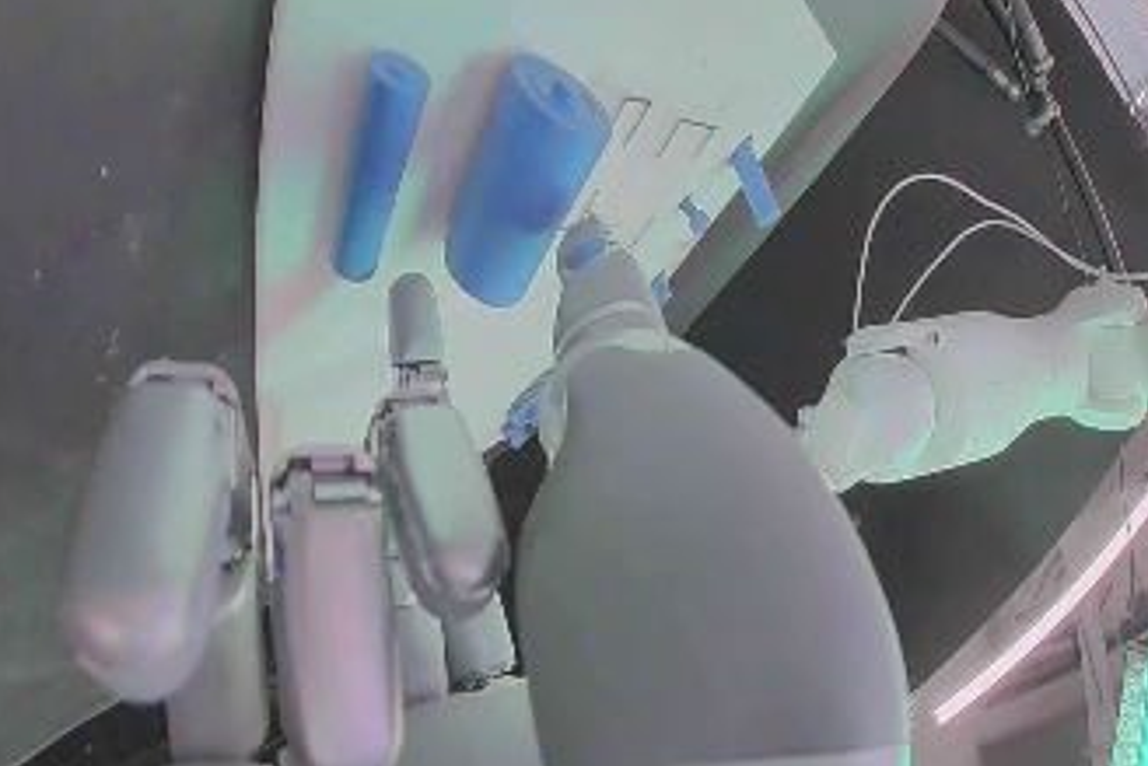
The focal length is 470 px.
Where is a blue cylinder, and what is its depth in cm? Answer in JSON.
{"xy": [540, 138], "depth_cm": 11.5}
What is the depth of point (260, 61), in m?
0.081
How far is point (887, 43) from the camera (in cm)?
34.5
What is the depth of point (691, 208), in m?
0.278
